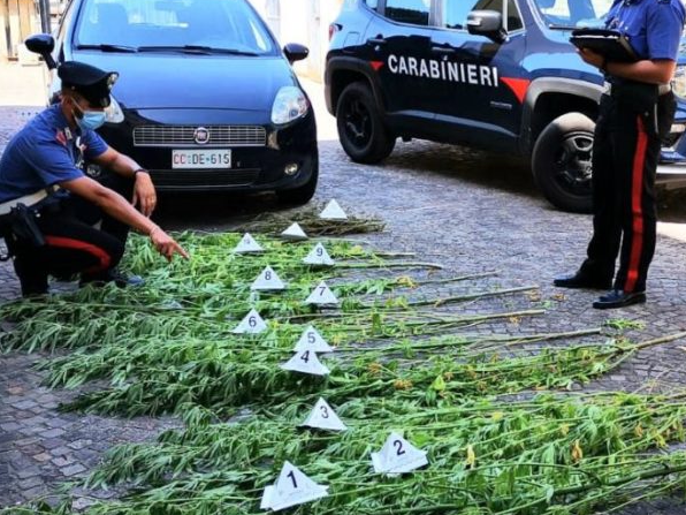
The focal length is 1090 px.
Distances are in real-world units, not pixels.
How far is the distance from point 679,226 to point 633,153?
2.43 m

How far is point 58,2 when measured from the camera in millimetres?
23746

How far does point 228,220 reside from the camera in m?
8.35

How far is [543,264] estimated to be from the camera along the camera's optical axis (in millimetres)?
6984

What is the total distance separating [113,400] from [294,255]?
2519mm

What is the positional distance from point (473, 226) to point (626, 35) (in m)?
2.59

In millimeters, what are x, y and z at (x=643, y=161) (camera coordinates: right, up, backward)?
(1657, 527, -5897)

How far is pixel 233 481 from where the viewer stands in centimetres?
382

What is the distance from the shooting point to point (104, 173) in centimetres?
730

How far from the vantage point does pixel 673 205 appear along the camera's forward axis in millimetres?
8824

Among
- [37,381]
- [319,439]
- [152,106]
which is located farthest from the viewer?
[152,106]

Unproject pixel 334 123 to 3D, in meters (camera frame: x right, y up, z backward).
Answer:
(-0.10, 1.66, -13.60)

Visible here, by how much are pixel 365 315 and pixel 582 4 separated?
424 centimetres

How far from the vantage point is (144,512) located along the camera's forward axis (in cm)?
350

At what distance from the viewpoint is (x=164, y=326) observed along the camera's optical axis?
5.45 m

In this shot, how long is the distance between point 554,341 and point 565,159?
3.19 m

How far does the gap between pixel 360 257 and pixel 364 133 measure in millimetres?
3951

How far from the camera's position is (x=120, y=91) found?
778 cm

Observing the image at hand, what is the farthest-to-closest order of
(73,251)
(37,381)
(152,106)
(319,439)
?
(152,106) > (73,251) > (37,381) > (319,439)

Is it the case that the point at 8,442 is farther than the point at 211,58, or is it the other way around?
the point at 211,58

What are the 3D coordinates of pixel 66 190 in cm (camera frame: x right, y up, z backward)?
(-148, 36, -599)

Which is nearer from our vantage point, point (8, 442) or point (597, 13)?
point (8, 442)

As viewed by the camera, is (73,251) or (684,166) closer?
(73,251)
